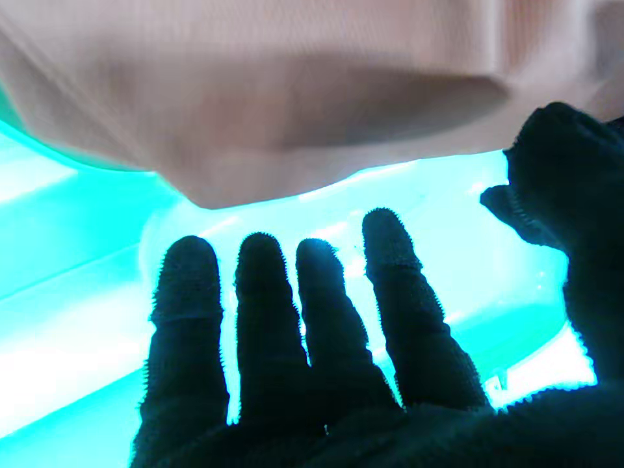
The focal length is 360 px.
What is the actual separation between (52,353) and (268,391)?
219mm

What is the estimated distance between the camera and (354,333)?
0.349ft

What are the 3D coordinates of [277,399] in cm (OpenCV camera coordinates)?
(-0.8, 4.1, 8.9)

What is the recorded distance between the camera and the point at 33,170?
0.262 metres

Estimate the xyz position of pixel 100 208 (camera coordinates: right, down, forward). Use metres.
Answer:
(-0.150, -0.018, 0.271)

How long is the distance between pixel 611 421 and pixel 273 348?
3.00 inches

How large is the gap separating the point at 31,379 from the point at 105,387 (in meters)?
0.042

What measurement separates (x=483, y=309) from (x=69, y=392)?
1.000ft

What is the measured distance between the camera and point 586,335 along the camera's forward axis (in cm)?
5.6

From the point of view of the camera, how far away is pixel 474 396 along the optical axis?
89 millimetres

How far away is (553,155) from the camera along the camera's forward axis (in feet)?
0.236

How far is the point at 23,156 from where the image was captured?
25.2cm

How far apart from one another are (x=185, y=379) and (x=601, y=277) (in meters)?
0.095

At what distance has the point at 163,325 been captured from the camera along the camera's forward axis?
0.105 meters

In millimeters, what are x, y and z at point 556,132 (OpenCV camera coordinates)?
(55, -23, 74)

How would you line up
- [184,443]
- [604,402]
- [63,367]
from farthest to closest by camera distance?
[63,367], [184,443], [604,402]

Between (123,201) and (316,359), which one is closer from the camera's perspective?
(316,359)

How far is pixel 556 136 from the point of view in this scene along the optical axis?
74 millimetres

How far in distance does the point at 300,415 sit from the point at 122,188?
0.807 feet

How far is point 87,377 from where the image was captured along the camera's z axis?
24.5cm

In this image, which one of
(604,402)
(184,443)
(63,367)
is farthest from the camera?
(63,367)

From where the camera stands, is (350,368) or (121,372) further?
(121,372)

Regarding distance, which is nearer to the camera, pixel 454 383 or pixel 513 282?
pixel 454 383
